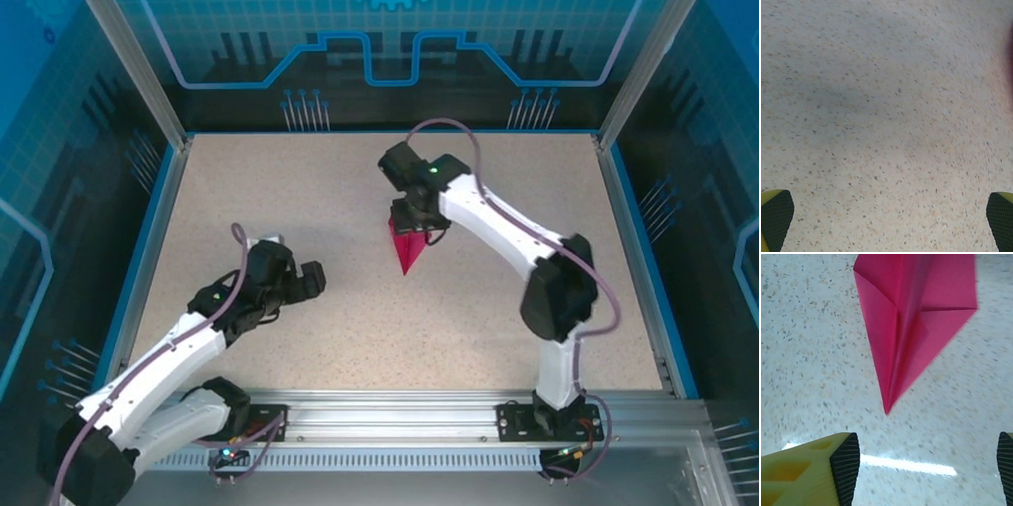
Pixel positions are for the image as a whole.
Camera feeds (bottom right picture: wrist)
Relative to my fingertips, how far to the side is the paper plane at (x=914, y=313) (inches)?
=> Looks like 0.5 inches to the left.
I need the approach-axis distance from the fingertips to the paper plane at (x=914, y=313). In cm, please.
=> 15.5 centimeters from the fingertips.
